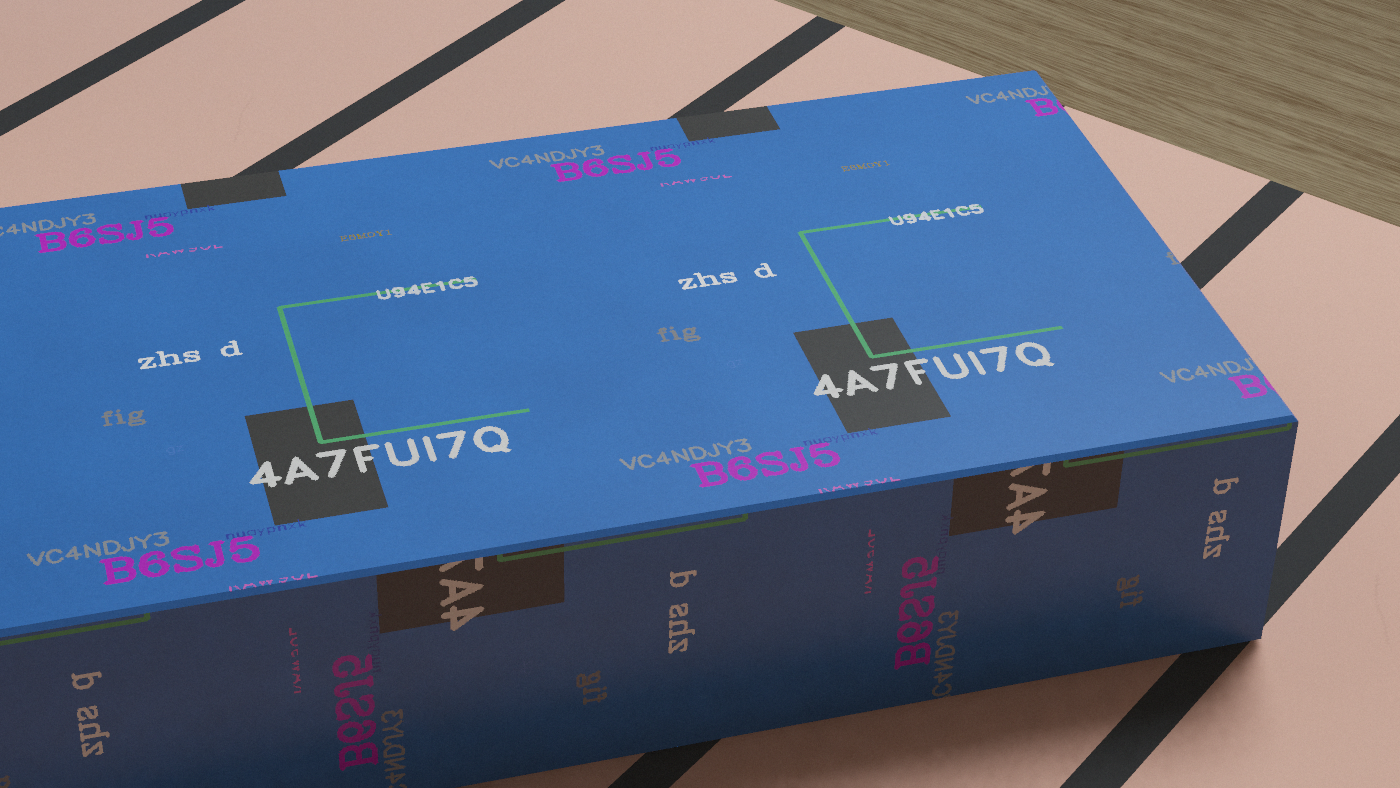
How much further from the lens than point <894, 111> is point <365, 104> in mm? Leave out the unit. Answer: 87
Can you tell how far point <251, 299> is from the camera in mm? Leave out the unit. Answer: 471
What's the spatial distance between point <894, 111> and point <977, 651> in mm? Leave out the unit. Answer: 109
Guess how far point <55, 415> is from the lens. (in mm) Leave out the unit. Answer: 445
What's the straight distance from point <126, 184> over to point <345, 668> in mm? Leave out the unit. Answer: 186
